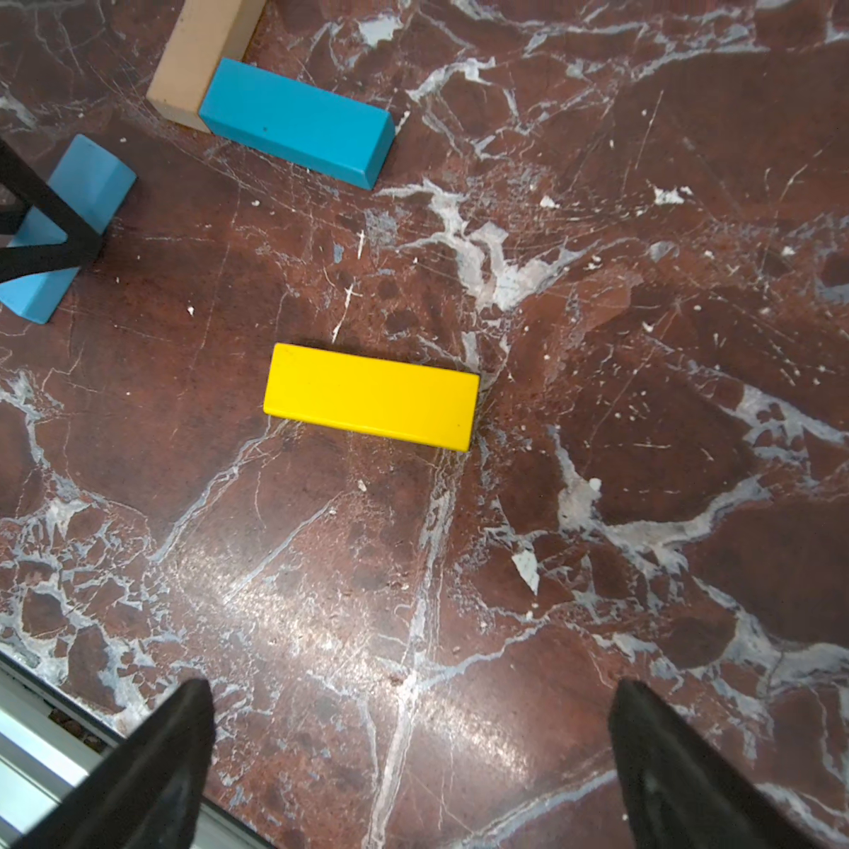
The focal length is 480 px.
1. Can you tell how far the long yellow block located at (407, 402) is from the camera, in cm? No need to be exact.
Roughly 20cm.
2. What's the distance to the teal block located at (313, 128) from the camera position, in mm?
Roughly 219mm.
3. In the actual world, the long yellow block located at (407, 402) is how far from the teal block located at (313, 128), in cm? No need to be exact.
Roughly 13cm.
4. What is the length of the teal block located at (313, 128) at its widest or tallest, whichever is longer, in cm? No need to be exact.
Roughly 9cm.
